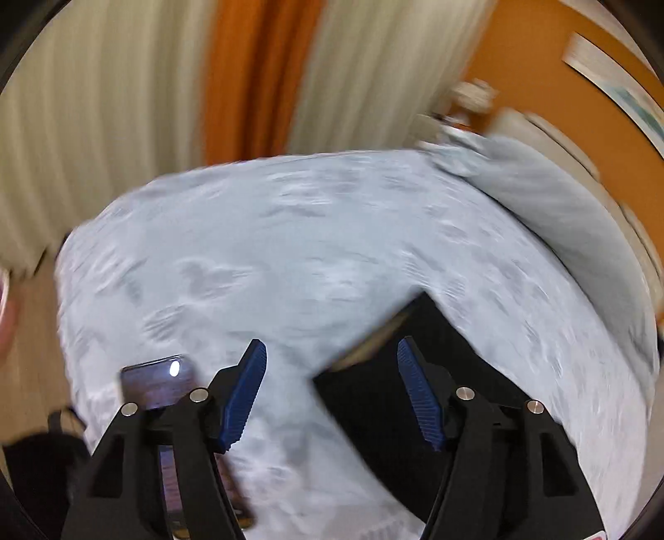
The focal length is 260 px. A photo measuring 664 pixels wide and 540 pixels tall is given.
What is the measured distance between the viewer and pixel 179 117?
71.8cm

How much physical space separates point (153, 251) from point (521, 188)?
92.6 centimetres

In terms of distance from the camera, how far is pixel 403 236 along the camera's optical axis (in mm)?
408

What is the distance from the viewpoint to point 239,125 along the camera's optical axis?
0.872 m

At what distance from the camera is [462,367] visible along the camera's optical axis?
0.256 m

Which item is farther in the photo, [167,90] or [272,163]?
[167,90]

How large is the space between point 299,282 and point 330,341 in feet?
0.255

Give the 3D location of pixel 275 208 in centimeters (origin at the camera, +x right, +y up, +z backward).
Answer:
(-8.6, 10.5, -36.6)

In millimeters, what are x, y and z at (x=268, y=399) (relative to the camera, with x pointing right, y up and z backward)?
(-58, -107, -206)

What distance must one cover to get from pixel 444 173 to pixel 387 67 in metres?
0.938

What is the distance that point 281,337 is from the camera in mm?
247

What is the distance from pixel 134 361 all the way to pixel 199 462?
211 mm

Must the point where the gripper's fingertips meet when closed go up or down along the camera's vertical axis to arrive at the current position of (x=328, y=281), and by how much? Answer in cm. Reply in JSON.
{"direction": "up", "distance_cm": 3.3}

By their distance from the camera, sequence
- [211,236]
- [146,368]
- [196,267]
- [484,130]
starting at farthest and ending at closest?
[484,130] > [211,236] > [196,267] > [146,368]

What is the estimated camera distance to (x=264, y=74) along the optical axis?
74.2cm

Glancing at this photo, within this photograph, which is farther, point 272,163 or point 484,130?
point 484,130

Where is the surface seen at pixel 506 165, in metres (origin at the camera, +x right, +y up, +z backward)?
(0.568, 0.373, -0.642)

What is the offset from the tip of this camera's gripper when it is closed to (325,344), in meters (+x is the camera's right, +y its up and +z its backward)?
(-0.009, -0.031, -0.125)

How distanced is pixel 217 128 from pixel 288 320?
0.973m

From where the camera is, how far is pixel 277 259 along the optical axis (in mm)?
307

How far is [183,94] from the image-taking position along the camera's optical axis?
2.135ft

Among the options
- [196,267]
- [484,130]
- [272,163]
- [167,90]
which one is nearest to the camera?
[196,267]

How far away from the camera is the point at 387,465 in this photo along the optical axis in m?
0.186

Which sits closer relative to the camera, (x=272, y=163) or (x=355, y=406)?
(x=355, y=406)

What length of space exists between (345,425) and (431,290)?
224mm

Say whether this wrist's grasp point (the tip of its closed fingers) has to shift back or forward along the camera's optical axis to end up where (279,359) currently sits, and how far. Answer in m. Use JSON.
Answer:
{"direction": "forward", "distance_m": 0.102}

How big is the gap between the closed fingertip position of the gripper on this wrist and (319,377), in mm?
117
